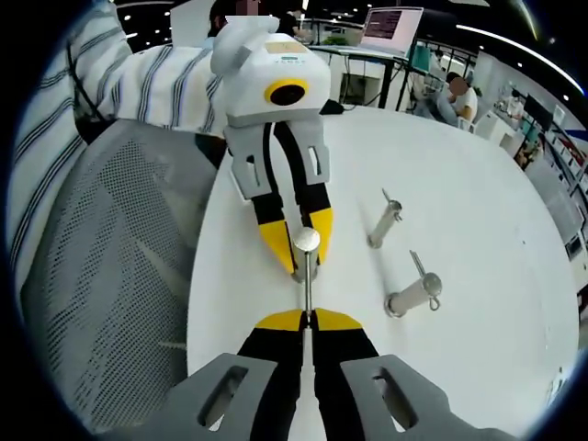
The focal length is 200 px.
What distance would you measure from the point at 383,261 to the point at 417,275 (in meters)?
0.04

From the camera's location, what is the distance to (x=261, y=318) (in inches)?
6.20

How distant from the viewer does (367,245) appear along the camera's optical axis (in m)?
0.20

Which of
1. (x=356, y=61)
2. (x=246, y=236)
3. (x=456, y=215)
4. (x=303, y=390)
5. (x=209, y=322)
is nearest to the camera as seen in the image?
(x=303, y=390)

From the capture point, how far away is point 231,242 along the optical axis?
0.668ft

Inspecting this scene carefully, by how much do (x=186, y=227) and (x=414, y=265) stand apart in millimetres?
274

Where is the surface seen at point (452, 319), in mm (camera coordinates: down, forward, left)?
(105, 149, -164)

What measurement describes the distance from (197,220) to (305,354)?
0.20 metres

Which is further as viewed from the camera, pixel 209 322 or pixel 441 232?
pixel 441 232

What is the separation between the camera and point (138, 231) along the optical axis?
0.481 feet

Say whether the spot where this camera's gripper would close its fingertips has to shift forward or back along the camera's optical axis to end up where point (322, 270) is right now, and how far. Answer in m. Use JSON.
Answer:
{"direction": "forward", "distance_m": 0.062}

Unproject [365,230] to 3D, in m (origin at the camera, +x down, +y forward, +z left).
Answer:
(0.007, 0.217, -0.071)

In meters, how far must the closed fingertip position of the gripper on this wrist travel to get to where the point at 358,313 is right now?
0.06

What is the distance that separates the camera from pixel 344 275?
7.29 inches

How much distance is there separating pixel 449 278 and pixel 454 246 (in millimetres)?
53

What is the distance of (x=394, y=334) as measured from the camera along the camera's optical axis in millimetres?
147

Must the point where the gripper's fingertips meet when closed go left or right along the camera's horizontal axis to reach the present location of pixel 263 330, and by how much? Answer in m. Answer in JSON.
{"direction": "left", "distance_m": 0.023}

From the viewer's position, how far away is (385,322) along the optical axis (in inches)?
6.12

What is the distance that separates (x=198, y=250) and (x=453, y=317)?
0.975 feet

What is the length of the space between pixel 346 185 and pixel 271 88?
19.4cm

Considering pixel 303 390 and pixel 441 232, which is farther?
pixel 441 232

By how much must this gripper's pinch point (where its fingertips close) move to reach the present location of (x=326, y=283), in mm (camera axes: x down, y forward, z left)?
(-5, 54, -18)

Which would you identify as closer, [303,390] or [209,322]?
[303,390]

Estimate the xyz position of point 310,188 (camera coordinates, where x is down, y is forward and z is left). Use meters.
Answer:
(-0.029, 0.157, -0.006)

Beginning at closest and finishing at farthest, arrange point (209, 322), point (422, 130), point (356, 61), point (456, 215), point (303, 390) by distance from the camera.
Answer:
point (303, 390) < point (209, 322) < point (456, 215) < point (422, 130) < point (356, 61)

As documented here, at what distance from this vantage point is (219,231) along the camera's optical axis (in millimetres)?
211

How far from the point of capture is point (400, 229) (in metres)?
0.22
